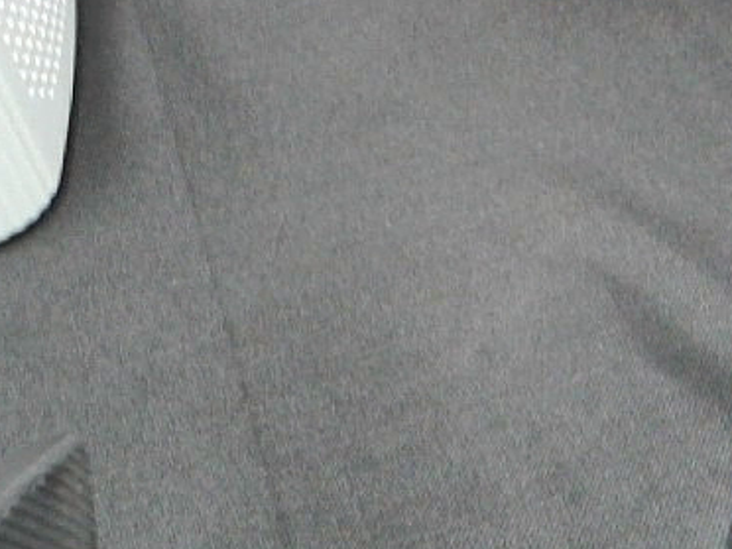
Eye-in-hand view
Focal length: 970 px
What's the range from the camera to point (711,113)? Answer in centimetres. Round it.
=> 47 cm
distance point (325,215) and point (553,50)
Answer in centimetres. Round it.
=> 16 cm
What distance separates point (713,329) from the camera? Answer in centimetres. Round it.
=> 40 cm
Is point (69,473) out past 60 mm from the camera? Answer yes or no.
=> Yes
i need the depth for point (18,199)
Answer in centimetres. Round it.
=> 44 cm
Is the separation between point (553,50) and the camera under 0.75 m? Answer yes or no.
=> Yes
